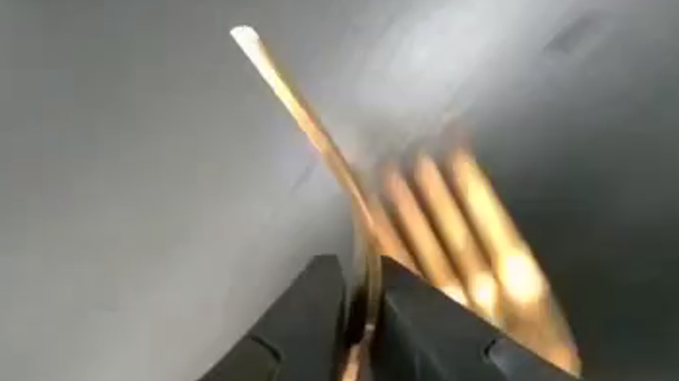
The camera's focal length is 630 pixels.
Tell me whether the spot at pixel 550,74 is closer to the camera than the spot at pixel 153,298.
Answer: Yes.
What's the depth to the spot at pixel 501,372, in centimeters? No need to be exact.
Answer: Approximately 7 cm.
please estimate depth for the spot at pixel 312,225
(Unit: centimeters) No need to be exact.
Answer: Approximately 14 cm.
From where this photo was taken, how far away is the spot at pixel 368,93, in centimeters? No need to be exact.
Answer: Maybe 13 cm.
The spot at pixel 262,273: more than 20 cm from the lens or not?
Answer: No.
